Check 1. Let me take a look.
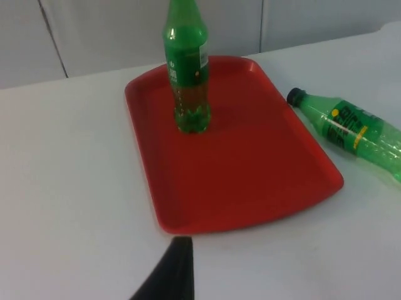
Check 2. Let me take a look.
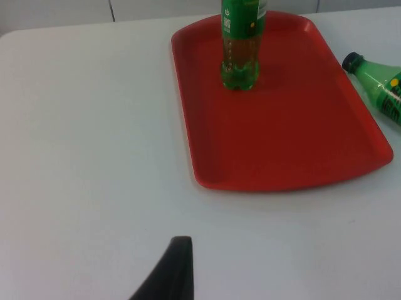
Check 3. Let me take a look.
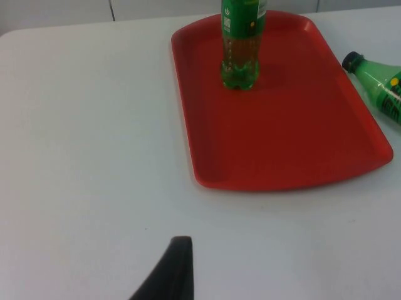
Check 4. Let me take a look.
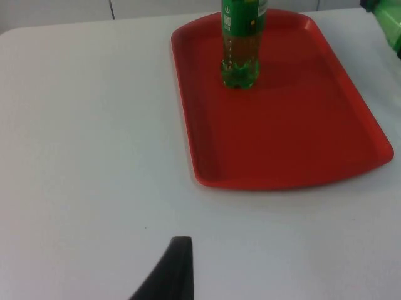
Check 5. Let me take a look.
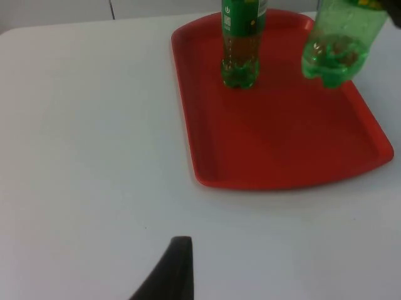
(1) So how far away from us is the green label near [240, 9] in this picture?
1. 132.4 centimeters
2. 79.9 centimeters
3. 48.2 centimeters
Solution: 3.
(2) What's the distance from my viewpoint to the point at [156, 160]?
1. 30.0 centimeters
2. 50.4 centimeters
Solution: 2.
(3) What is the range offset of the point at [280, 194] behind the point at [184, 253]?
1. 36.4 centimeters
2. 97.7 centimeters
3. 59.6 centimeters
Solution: 1.
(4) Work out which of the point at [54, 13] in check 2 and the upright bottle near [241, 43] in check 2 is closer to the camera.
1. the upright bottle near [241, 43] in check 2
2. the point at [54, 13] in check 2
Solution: 1.
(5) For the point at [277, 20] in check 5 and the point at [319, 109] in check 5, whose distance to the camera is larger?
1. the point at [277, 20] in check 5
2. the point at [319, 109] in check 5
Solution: 1.
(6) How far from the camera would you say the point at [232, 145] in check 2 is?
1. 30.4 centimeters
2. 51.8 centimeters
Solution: 2.
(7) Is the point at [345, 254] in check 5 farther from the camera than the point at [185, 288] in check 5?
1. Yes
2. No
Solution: 1.
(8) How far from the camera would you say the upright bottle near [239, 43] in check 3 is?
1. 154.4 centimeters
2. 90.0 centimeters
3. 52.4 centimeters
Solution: 3.
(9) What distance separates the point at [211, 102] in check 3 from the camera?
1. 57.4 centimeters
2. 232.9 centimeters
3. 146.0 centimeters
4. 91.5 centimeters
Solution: 1.
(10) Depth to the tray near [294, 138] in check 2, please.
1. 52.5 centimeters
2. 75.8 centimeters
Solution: 1.
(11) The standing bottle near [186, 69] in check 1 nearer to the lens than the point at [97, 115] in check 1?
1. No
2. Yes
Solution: 2.
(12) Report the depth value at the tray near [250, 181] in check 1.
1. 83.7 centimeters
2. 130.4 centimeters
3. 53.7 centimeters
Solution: 3.
